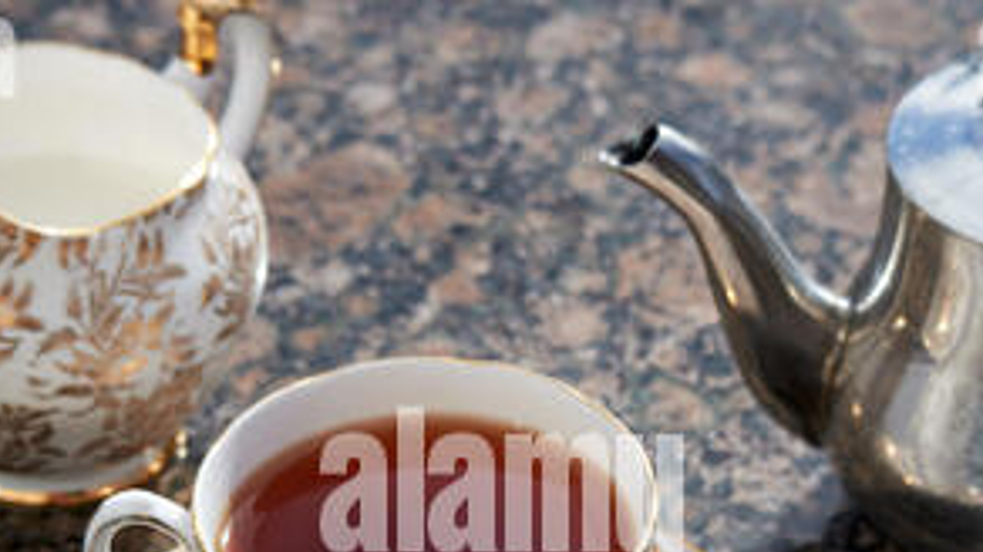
What's the depth to the dark brown tea? Reply in plain English.
Answer:
It's roughly 59.2 cm from the lens.
For this image, determine the depth of the teapot spout. Reply in plain English.
Answer:
The camera is 63.6 cm from the teapot spout.
